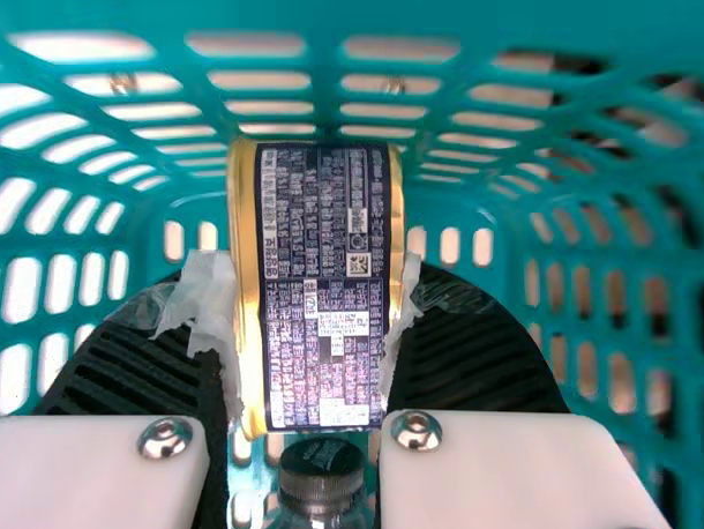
The range from the camera to the can at (327, 290) is 123 mm.
Relative to the camera, point (281, 180) sits at a depth of 119 mm.
From the viewpoint of this photo, point (419, 222) is 225 mm away.
